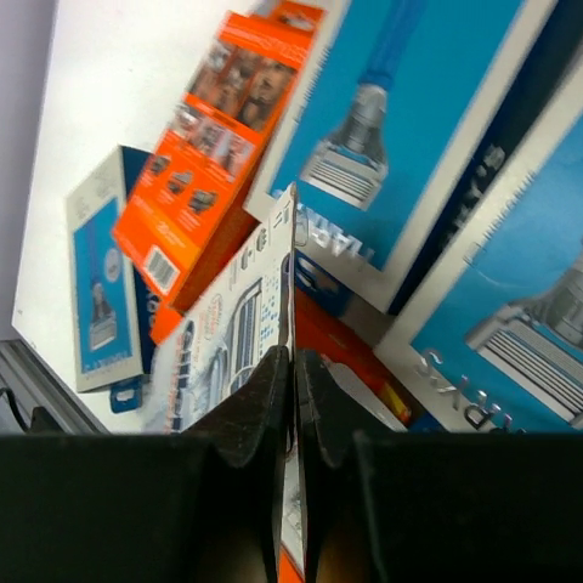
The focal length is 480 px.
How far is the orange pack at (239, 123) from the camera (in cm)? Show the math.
Real size: about 17.3 cm
Opposite edges: (150, 287), (290, 30)
Size in the image = sqrt((290 - 150)^2 + (287 - 30)^2) = 293 px
Depth = focal length * real size / size in the image = 480 * 17.3 / 293 = 28.3 cm
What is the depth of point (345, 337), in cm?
24.4
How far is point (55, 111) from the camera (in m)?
0.586
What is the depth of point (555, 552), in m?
0.028
